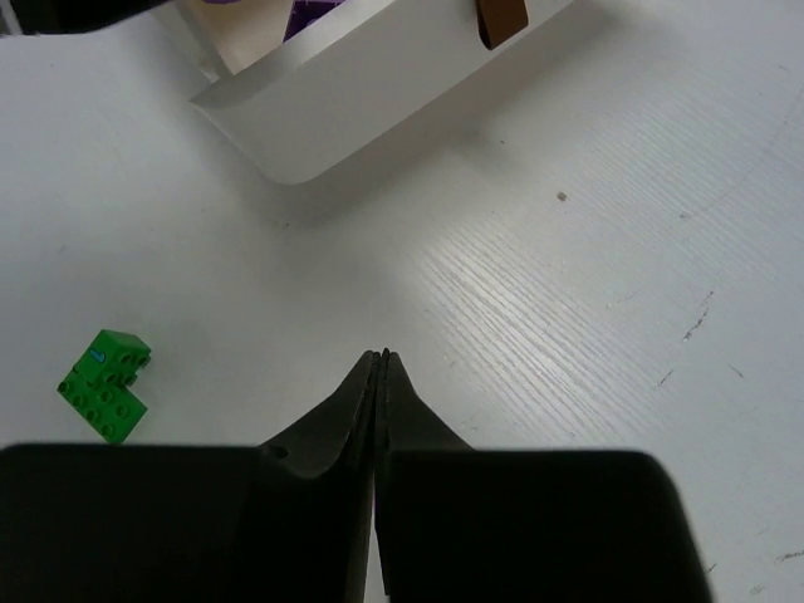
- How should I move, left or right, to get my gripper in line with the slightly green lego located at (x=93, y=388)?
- Should be left.
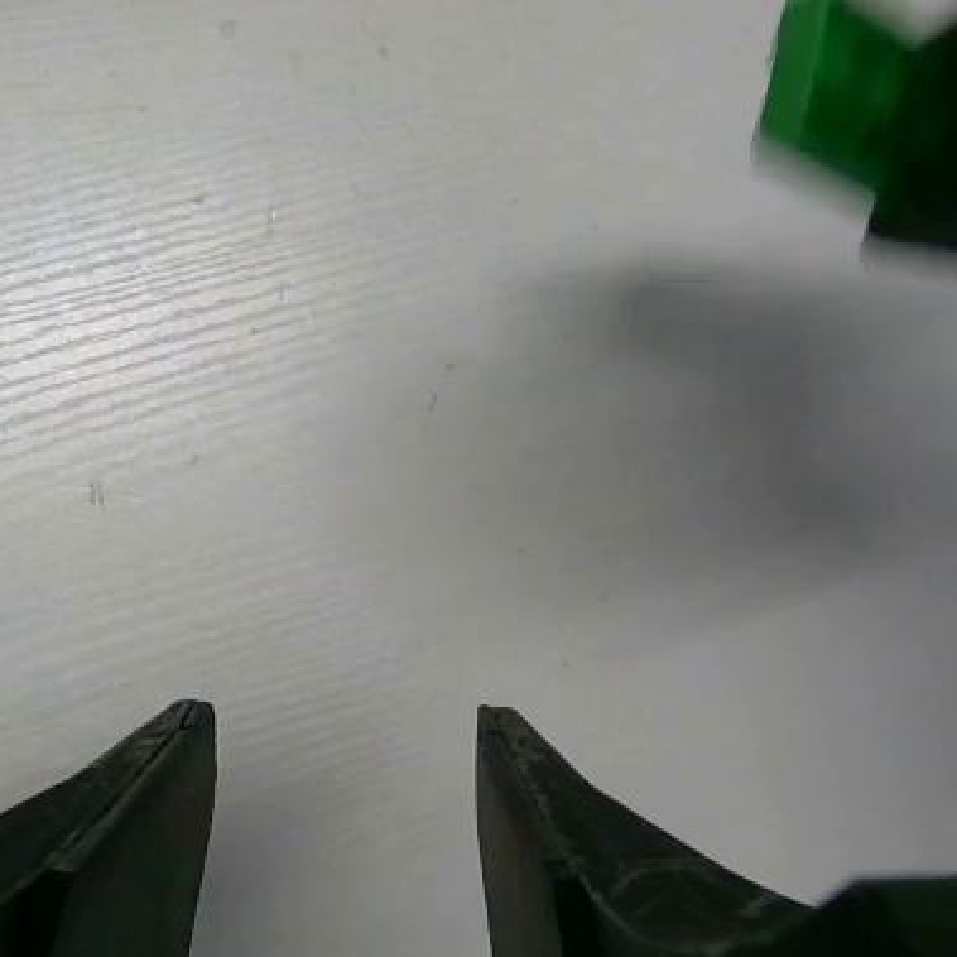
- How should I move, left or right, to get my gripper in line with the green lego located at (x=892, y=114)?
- Should be right.
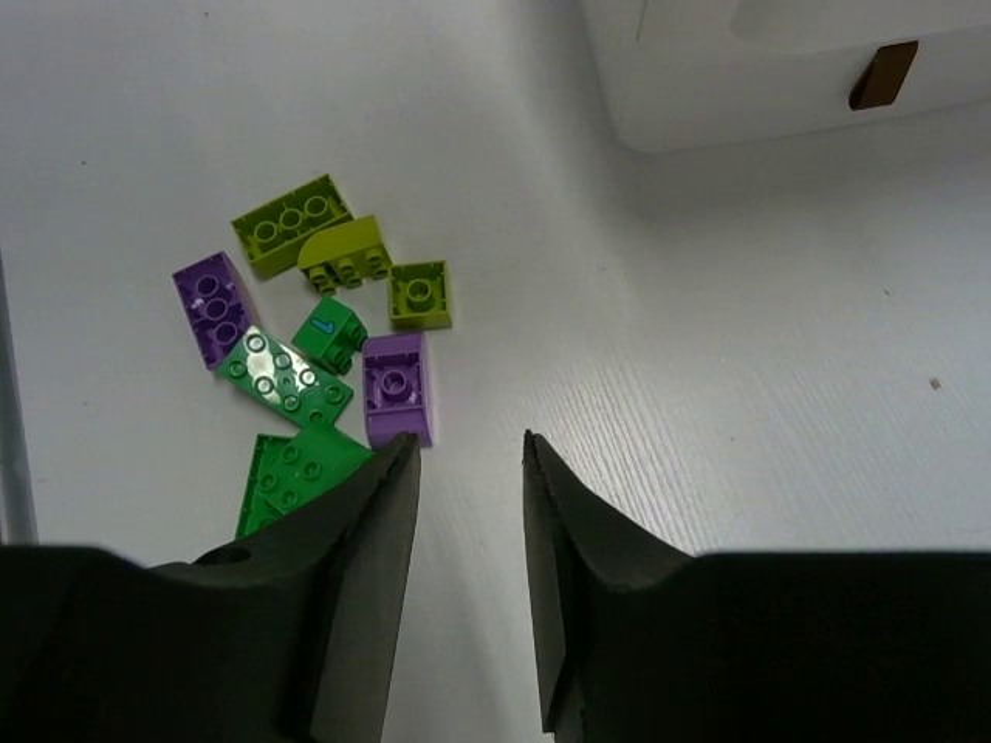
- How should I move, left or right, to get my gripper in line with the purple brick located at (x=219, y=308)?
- Should be left.
